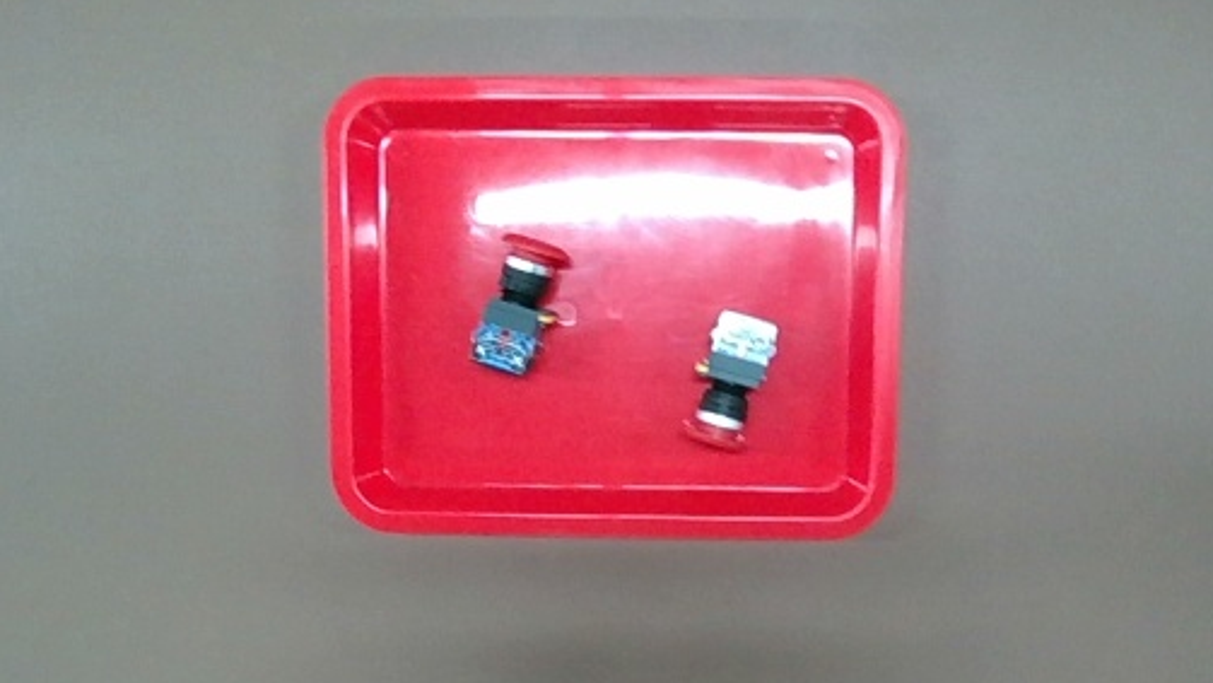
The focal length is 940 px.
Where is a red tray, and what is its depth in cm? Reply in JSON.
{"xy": [695, 199], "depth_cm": 55.9}
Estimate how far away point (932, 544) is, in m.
0.579
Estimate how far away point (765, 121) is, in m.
0.546
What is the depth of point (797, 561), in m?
0.582
